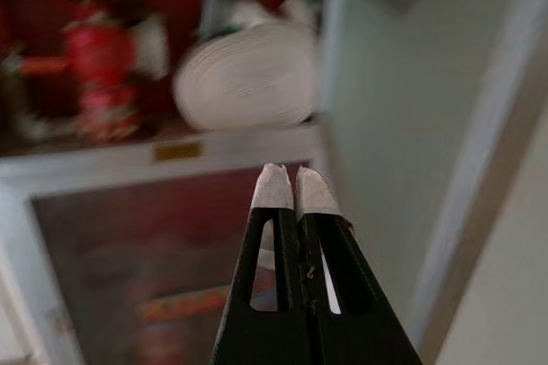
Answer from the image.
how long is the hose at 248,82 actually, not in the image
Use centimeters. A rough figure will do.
Roughly 26cm.

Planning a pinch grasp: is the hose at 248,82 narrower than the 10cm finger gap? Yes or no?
no

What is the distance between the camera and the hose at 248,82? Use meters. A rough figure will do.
It's 0.80m away.

